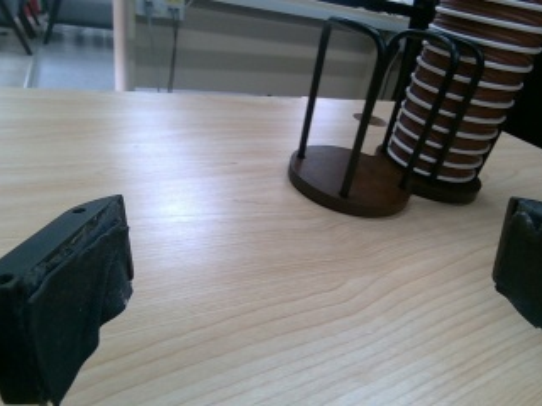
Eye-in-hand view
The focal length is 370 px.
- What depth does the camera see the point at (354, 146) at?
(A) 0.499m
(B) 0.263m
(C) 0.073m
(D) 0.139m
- B
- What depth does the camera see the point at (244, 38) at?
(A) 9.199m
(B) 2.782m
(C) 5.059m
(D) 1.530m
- D
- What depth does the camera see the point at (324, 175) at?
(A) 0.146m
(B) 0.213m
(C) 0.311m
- C
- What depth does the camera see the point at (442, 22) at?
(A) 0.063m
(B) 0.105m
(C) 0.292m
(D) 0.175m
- C
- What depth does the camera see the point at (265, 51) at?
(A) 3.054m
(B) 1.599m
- B
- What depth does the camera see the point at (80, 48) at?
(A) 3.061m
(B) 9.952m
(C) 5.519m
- A
